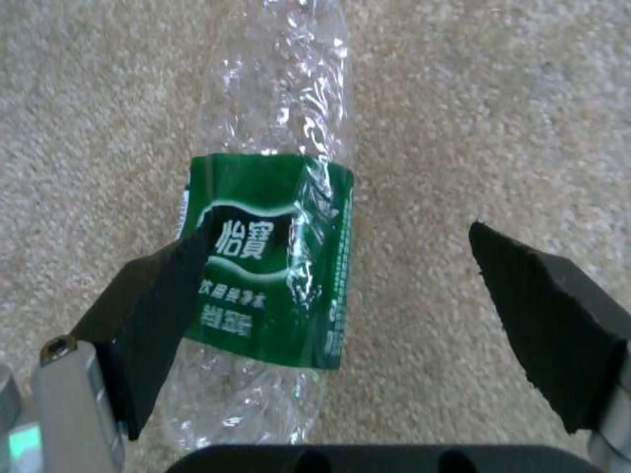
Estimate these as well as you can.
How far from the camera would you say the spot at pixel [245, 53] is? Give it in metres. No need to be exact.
0.16 metres
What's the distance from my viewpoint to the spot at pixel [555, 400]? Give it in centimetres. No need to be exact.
8 centimetres
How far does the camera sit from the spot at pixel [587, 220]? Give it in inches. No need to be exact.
6 inches
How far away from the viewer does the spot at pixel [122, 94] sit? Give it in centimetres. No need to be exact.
18 centimetres
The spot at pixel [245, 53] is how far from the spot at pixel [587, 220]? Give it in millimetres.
179 millimetres
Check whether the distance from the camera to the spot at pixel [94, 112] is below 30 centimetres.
Yes
